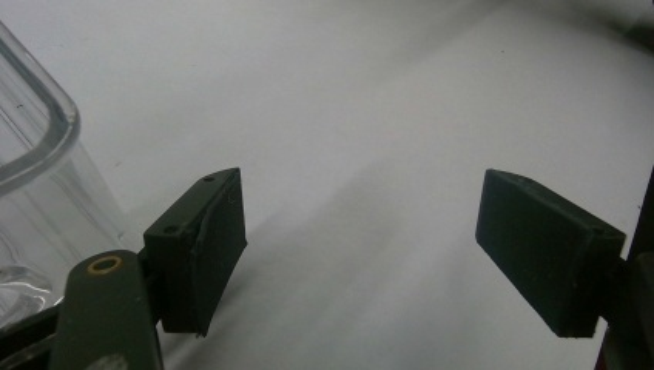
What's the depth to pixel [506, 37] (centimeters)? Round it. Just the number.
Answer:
35
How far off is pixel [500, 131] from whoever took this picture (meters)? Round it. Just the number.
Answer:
0.28
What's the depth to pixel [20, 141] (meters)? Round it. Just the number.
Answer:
0.19
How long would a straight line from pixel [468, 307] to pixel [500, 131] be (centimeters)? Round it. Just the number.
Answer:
15
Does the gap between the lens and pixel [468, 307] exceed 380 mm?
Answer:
no
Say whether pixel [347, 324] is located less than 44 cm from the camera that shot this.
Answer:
yes
